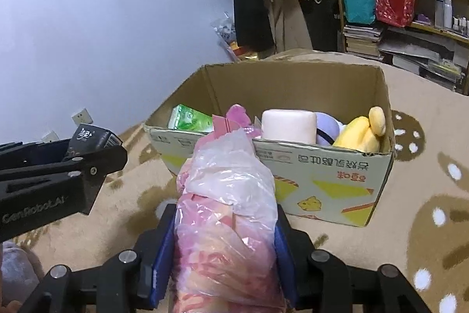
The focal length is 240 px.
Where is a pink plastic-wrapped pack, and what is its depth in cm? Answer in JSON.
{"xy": [225, 279], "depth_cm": 7.9}
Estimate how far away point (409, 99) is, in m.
0.333
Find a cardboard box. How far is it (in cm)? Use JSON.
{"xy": [334, 185], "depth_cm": 18.6}
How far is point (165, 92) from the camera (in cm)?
126.8
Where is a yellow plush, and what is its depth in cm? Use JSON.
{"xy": [362, 135], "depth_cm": 18.2}
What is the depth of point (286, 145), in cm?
17.6
